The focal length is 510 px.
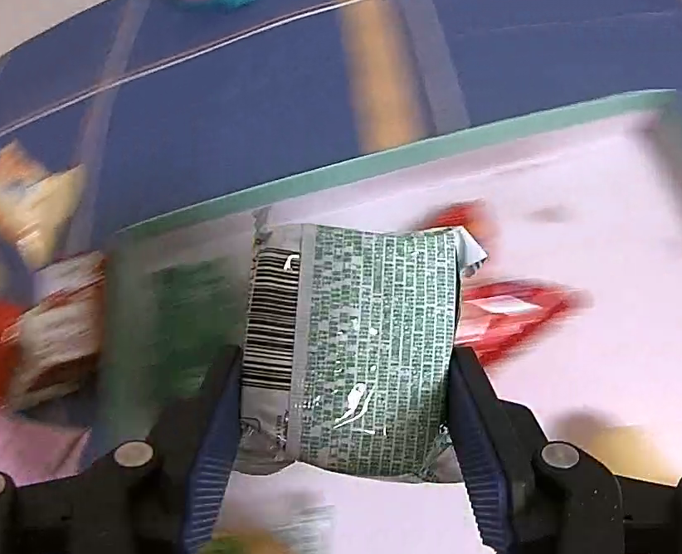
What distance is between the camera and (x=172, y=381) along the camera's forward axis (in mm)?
211

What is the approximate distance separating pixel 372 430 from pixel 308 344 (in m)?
0.025

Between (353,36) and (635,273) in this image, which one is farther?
(353,36)

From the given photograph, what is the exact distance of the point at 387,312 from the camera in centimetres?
11.8

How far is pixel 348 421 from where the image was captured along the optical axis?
4.46 inches

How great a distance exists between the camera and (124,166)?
0.308 meters

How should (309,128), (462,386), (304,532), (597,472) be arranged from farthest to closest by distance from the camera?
(309,128) → (304,532) → (462,386) → (597,472)

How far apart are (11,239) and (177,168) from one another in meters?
0.133

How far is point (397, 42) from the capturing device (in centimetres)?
28.9

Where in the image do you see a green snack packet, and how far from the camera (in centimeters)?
[373, 343], 11.7 centimeters

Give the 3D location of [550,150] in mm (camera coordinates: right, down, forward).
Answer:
(104, -61, 232)

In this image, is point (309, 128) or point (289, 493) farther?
point (309, 128)

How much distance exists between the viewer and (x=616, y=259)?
208 mm

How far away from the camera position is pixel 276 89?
299 mm

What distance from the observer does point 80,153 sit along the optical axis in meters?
0.326

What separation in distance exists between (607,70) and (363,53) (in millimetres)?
149

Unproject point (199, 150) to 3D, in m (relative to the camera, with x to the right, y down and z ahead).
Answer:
(-0.086, -0.076, 0.296)

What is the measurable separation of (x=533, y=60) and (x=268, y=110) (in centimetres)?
16.1
